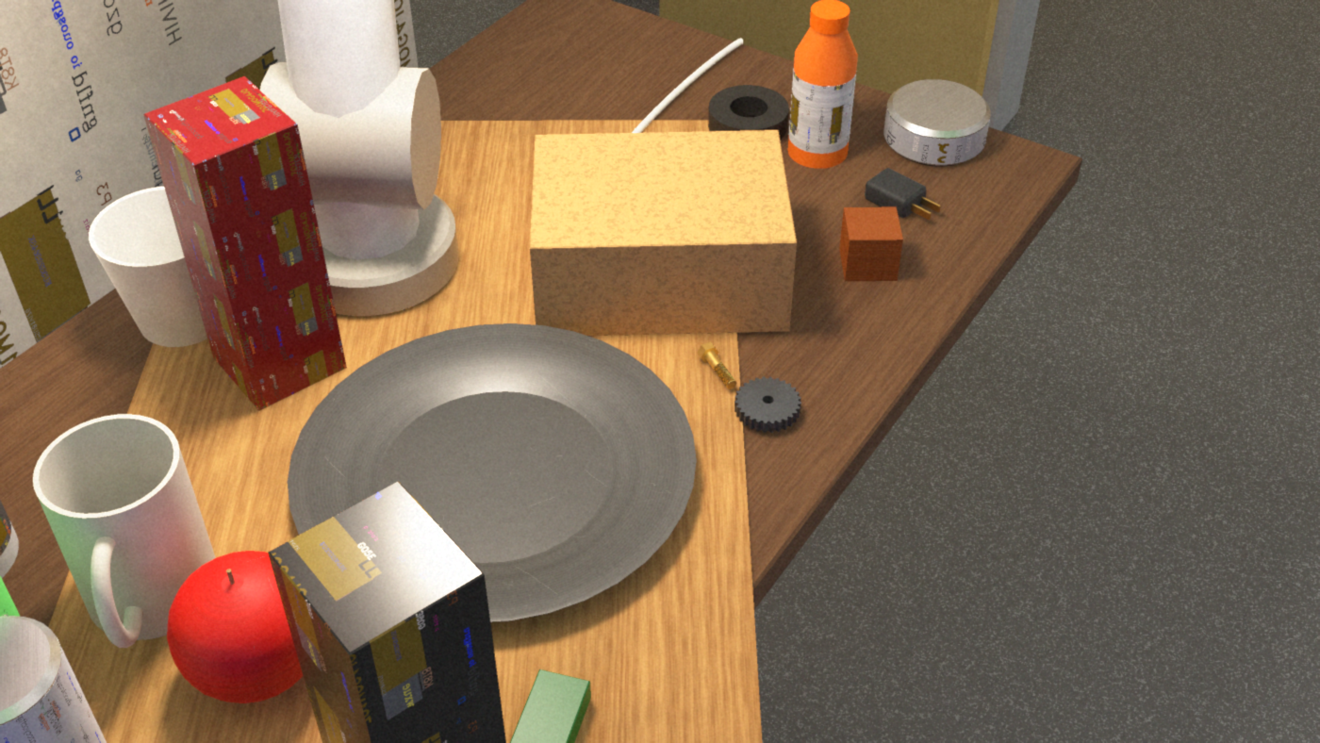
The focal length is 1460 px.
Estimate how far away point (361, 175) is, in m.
0.993
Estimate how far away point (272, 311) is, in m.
0.955
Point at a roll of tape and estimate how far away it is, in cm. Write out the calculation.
Pixel: (751, 105)
Edge pixels: (709, 104), (787, 115)
Size in pixels = sqrt((787 - 709)^2 + (115 - 104)^2) = 79 px
Real size ≈ 6.7 cm
Depth = focal length * real size / size in pixels = 1460 * 6.7 / 79 = 123.8 cm
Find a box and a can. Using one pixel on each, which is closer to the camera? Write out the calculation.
Box: at (662, 233), depth ≈ 100.5 cm
Can: at (936, 123), depth ≈ 119.1 cm
Depths: 100.5 < 119.1
Closer to the camera: box
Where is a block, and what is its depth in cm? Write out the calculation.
Pixel: (870, 244)
Edge pixels: (871, 207), (871, 280)
Size in pixels = 280 - 207 = 73 px
Real size ≈ 5.4 cm
Depth = focal length * real size / size in pixels = 1460 * 5.4 / 73 = 108.0 cm
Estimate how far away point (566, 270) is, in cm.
100.8
